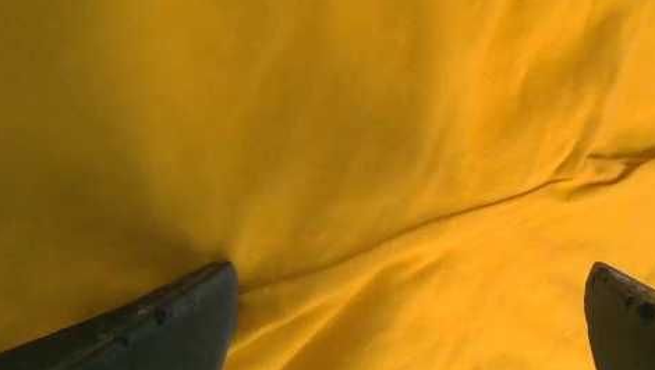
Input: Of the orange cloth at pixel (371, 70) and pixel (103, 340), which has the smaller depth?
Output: pixel (103, 340)
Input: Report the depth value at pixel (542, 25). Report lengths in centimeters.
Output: about 17.7 centimeters
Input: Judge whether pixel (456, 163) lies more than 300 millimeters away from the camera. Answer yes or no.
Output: no
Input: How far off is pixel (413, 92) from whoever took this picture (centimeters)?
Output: about 16.3 centimeters
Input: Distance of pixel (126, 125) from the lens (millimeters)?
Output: about 133 millimeters
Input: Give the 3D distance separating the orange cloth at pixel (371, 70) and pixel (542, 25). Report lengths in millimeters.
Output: about 62 millimeters
